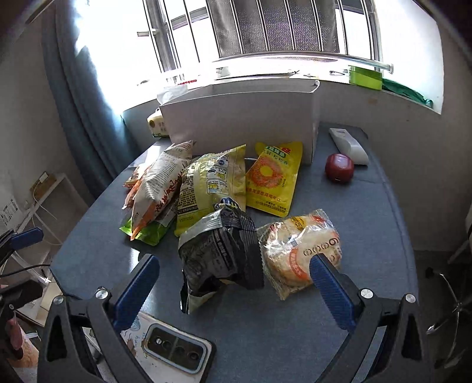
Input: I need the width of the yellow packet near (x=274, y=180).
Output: About 6.7 centimeters
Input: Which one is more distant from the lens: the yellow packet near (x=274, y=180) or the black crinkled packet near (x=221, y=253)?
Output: The yellow packet
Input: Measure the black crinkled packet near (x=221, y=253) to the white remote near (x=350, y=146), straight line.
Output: About 28.3 centimeters
